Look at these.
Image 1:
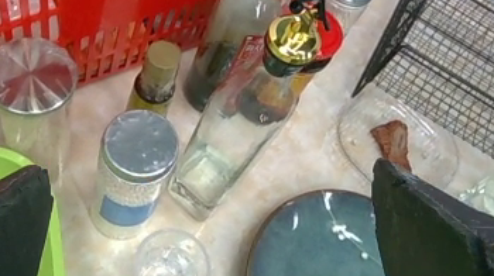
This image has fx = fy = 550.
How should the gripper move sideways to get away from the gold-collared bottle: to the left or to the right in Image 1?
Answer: right
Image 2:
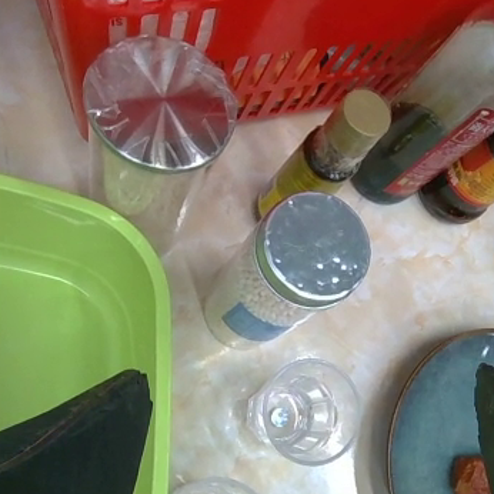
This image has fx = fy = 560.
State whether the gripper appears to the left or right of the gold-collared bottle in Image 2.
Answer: left
